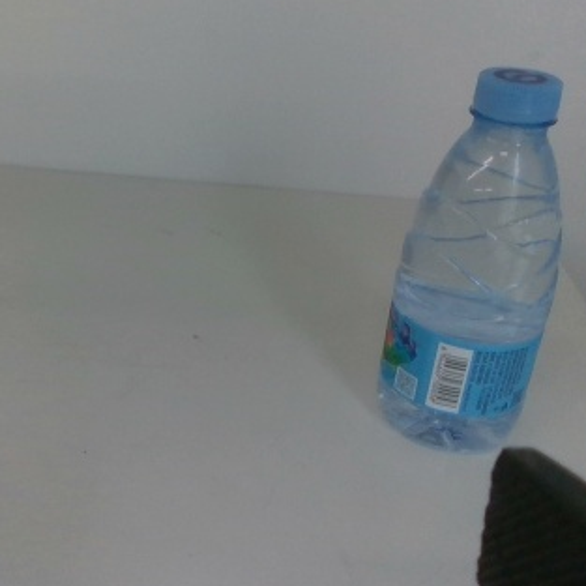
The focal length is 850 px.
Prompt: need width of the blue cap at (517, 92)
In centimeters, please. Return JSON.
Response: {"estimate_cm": 3.0}

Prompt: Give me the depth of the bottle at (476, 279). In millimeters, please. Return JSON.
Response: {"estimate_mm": 349}

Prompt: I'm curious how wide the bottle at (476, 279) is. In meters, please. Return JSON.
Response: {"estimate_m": 0.063}

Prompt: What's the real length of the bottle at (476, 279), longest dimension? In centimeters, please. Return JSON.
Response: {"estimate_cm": 16.9}

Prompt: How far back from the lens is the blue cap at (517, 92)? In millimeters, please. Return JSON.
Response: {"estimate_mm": 318}

